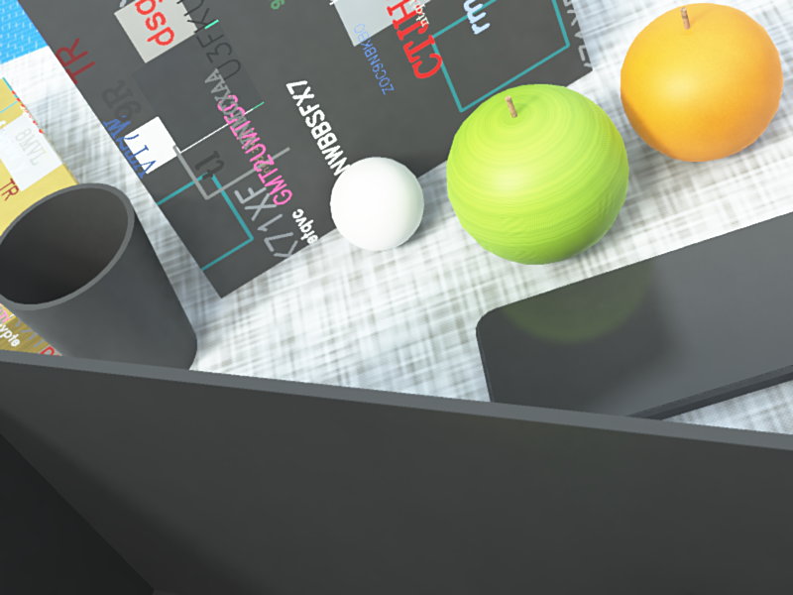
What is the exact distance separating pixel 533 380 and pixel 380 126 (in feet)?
0.496

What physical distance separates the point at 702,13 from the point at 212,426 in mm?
294

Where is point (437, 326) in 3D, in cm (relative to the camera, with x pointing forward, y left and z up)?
(61.3, -1.8, -1.3)

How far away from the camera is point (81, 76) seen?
22.25 inches

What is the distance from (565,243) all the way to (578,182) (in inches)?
1.09

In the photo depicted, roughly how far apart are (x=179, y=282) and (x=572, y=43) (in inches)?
8.75

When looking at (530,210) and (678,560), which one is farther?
(530,210)

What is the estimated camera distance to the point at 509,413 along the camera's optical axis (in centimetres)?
35.8

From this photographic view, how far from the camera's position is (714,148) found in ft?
1.938

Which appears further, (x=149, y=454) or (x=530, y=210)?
(x=530, y=210)

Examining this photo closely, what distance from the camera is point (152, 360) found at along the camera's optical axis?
62.5cm

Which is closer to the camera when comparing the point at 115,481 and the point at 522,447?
the point at 522,447

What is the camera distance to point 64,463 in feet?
1.604

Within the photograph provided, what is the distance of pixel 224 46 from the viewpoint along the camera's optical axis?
0.585 m

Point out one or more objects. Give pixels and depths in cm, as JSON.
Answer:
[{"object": "ball", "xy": [377, 203], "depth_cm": 62.1}]

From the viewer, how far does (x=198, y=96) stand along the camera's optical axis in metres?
0.594

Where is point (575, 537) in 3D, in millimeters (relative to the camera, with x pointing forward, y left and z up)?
(401, -51, -69)

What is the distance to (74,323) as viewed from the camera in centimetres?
58.8
